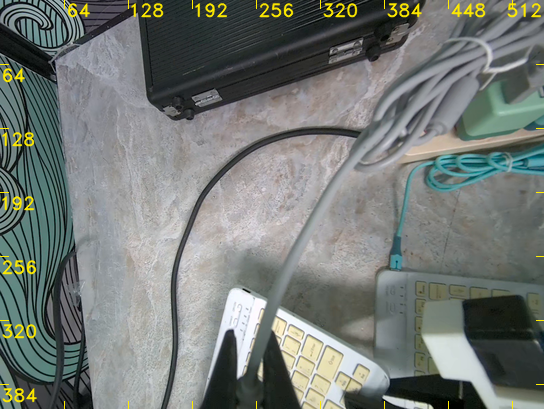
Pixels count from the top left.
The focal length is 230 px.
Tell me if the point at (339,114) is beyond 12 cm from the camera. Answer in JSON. {"answer": true}
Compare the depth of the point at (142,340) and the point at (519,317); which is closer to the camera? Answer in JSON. {"answer": "point at (519,317)"}
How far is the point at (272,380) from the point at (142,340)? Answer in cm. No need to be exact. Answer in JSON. {"answer_cm": 34}
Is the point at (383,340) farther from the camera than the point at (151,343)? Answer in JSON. {"answer": false}
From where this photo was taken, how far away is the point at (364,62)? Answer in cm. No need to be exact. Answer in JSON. {"answer_cm": 29}
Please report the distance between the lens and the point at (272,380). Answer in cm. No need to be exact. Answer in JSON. {"answer_cm": 7}
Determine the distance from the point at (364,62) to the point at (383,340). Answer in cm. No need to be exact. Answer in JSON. {"answer_cm": 30}
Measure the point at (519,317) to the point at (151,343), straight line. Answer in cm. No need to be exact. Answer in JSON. {"answer_cm": 37}
